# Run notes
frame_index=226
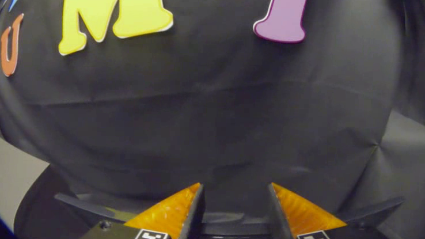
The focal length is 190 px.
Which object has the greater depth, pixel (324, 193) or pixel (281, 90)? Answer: Pixel (324, 193).
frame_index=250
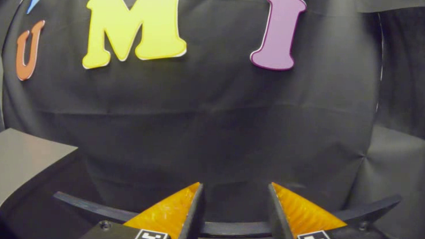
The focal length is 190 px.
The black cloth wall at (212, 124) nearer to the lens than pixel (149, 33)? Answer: No.
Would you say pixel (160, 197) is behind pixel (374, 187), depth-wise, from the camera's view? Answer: Yes.
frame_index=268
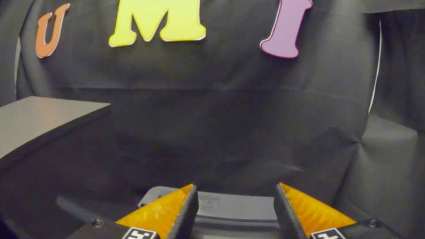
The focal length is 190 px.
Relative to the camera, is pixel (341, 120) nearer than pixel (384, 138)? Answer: No.
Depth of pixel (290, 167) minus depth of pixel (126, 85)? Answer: About 4 inches.
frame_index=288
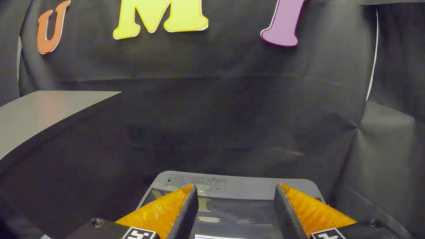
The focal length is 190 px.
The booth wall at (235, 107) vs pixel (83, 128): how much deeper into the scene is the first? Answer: About 18 inches.
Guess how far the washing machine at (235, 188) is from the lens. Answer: About 14 inches.
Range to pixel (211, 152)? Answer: About 31 inches.
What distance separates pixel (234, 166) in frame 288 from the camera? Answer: About 33 inches.
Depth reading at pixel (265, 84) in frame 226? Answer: About 18 inches.
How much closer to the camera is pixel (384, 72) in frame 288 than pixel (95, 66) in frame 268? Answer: 7 inches.
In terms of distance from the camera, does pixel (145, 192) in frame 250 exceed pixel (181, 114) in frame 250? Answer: Yes.
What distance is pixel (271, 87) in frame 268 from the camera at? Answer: About 24 inches.
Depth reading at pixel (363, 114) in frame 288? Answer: About 21 inches.
